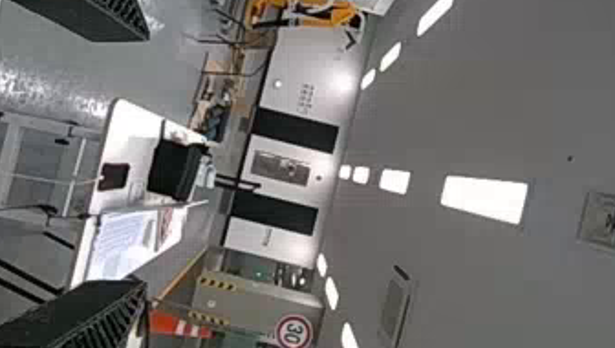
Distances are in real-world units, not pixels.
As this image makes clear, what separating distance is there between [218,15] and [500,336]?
4158mm

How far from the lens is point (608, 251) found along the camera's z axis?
6.138 feet

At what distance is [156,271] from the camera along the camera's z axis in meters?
5.034

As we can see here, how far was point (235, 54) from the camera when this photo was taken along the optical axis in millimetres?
5532

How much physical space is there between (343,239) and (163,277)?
334.9cm

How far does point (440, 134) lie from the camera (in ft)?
13.660

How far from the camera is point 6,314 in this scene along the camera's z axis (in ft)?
6.265

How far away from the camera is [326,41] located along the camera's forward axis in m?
9.015

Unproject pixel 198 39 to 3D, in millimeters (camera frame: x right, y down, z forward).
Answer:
(-1121, -1386, 3994)

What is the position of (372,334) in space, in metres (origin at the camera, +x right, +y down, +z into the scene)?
(0.763, 1.893, 4.754)

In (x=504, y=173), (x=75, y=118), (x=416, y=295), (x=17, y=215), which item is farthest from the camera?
(x=416, y=295)

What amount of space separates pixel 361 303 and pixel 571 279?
12.056 ft

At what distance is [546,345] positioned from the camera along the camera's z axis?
2.110 meters

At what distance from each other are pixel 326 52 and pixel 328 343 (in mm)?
6098

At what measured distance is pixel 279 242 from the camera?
9123 millimetres

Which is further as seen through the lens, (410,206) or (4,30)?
(410,206)

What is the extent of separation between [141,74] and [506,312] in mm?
2933

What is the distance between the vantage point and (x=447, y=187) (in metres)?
3.707

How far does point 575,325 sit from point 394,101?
15.338 ft

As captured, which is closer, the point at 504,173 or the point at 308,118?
the point at 504,173

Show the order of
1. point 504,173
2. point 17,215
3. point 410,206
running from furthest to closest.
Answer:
point 410,206
point 504,173
point 17,215

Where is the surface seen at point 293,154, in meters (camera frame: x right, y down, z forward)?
(-0.322, -0.446, 9.091)

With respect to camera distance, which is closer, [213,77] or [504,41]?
[504,41]
